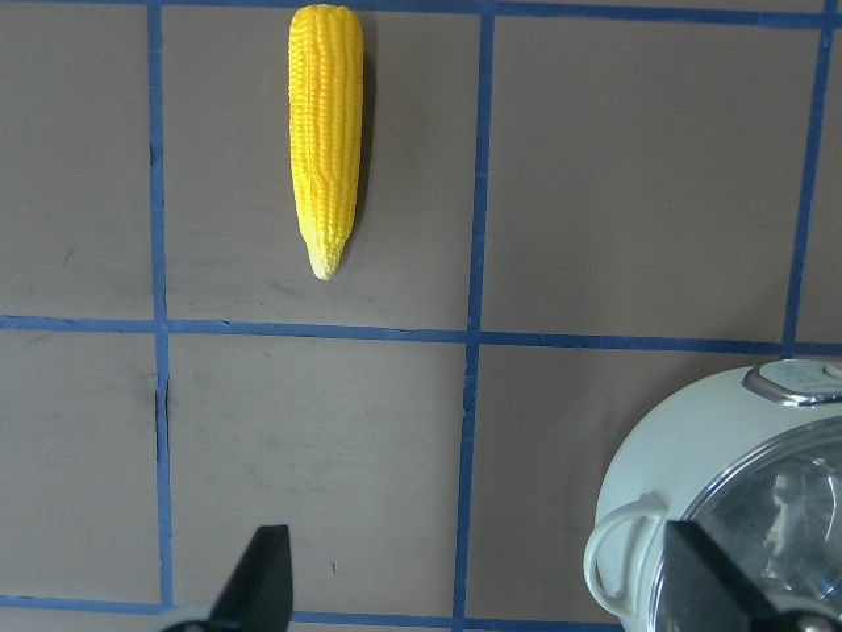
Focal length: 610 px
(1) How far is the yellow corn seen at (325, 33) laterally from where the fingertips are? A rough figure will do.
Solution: Left 8 centimetres
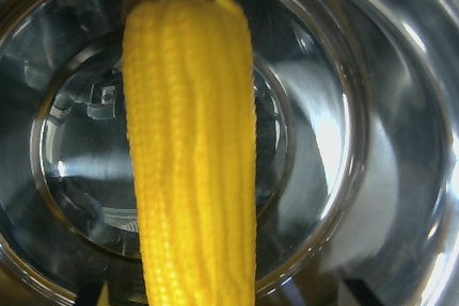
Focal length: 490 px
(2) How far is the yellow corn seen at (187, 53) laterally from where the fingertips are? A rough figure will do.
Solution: Left 1 centimetre
